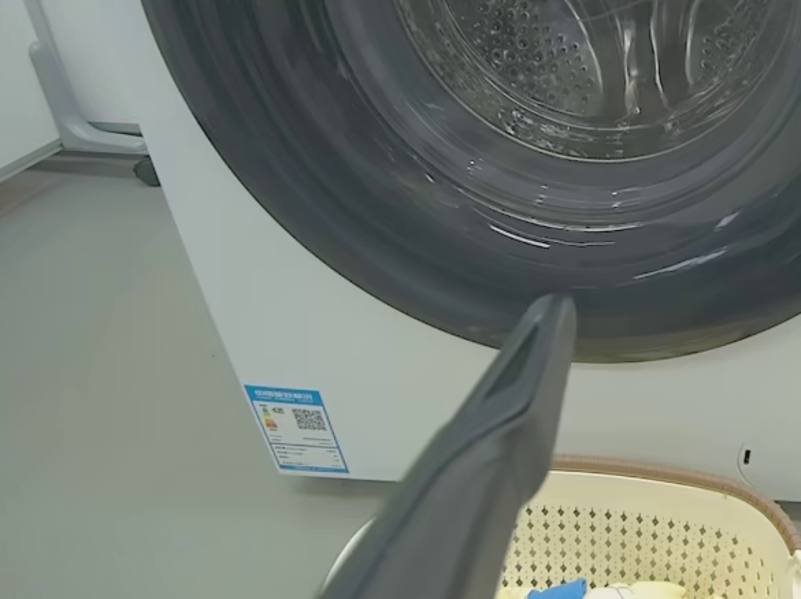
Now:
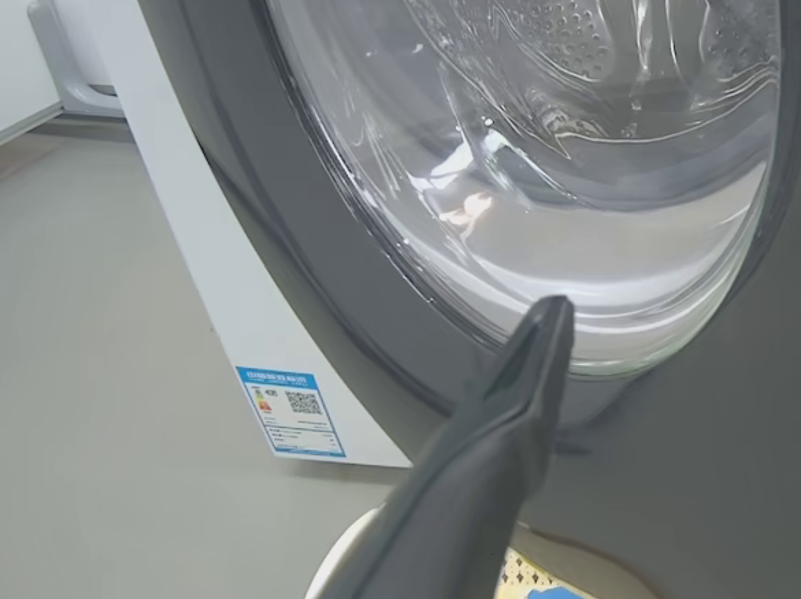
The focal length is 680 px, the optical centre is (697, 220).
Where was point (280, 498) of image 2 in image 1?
[284, 514]
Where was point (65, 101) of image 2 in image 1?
[64, 138]
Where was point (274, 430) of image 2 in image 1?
[280, 447]
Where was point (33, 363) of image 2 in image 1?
[38, 391]
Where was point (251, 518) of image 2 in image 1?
[257, 534]
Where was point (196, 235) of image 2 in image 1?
[210, 258]
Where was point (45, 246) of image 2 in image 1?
[47, 279]
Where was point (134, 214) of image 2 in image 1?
[134, 246]
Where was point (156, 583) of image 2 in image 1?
[166, 598]
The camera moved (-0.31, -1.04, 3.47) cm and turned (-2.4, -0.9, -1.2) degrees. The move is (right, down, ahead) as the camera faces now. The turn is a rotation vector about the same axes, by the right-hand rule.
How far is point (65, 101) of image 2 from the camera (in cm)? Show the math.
In image 1: (64, 138)
Lens distortion: too large to triangulate
Estimated depth ≈ 106.7 cm
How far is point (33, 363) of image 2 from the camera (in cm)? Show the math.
In image 1: (38, 391)
Lens distortion: too large to triangulate
Estimated depth ≈ 69.4 cm
